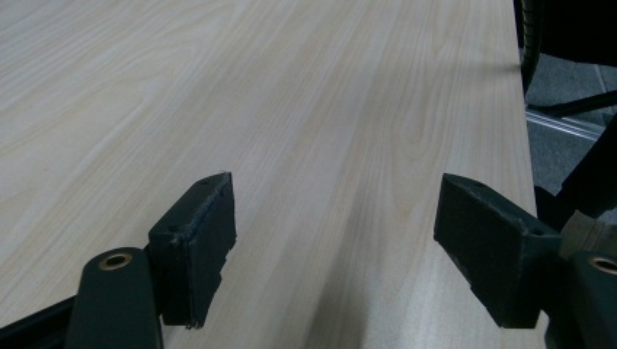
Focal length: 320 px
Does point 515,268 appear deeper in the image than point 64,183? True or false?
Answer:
False.
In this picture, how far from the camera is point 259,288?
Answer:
13.1 centimeters.
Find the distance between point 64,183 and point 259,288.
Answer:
10.8 centimeters.
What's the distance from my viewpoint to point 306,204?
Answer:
15.7 centimeters.
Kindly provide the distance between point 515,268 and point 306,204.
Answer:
10.0 centimeters.
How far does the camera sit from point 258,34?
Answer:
23.9 centimeters.
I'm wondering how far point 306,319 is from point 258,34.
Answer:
20.3 centimeters.
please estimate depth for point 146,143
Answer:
16.9 centimeters.
